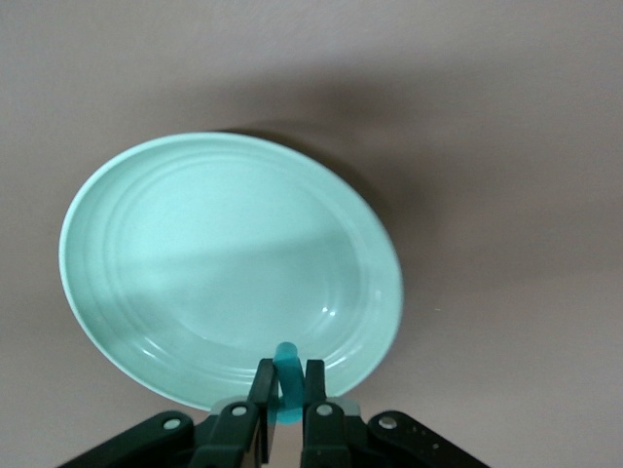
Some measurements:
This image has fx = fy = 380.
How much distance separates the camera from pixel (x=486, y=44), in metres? ~0.176 metres.
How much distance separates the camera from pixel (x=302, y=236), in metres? ~0.223 metres.
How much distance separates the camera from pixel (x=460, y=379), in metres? ~0.277 metres.
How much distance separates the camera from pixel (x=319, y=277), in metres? ~0.235 metres.
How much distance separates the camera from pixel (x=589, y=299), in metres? ~0.240 metres.
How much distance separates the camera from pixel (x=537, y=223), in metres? ~0.217 metres.
